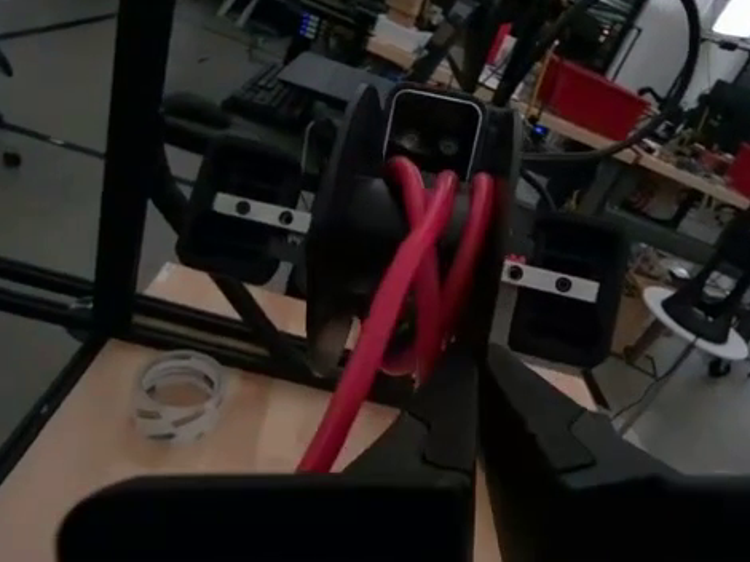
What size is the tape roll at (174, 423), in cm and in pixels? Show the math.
Actual size ≈ 10.3 cm
Edges: (179, 352), (179, 443)
Apparent size = 443 − 352 = 91 px
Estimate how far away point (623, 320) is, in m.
2.618
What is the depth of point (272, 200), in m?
0.238
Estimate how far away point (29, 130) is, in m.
2.401
